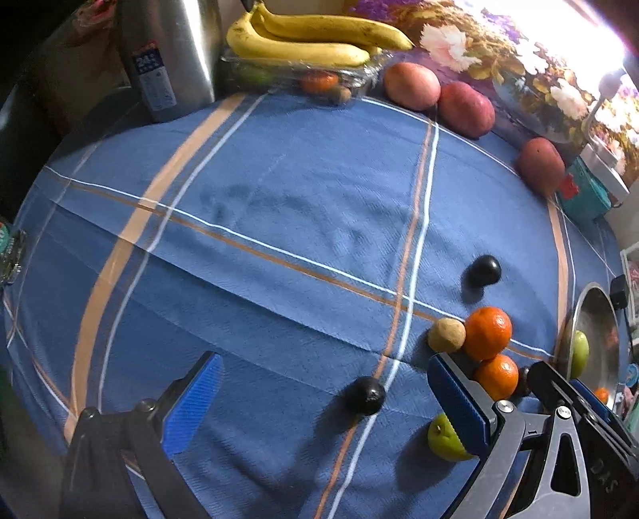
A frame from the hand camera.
Question: Looking at this photo, what's the depth of the dark plum near (366, 395)?
(A) 6.5 cm (B) 12.2 cm (C) 3.4 cm
Answer: (B) 12.2 cm

Question: Less than 6.8 cm between the lens and the oranges near (488, 333)?
(A) No (B) Yes
Answer: (A) No

Question: Between point (383, 189) and point (134, 298), which is nearer the lens?
(A) point (383, 189) (B) point (134, 298)
Answer: (B) point (134, 298)

Question: Give me the depth of point (328, 407).
(A) 38.6 cm (B) 64.9 cm (C) 23.0 cm (D) 13.7 cm
Answer: (D) 13.7 cm

Question: Can you tell how far point (193, 389) is from the camera?
(A) 7.7 cm (B) 3.9 cm
Answer: (A) 7.7 cm

Question: Which one is closer to the lens, point (165, 219) or point (362, 466), in this image?
(A) point (165, 219) (B) point (362, 466)
Answer: (B) point (362, 466)

Question: Any idea how far the dark plum near (366, 395) is from point (413, 282)?
(A) 8.5 cm (B) 31.8 cm (C) 16.5 cm (D) 61.5 cm
Answer: (A) 8.5 cm

Question: Between the oranges near (488, 333) and point (134, 298), what's the distance?
(A) 24.7 cm (B) 52.6 cm
Answer: (A) 24.7 cm

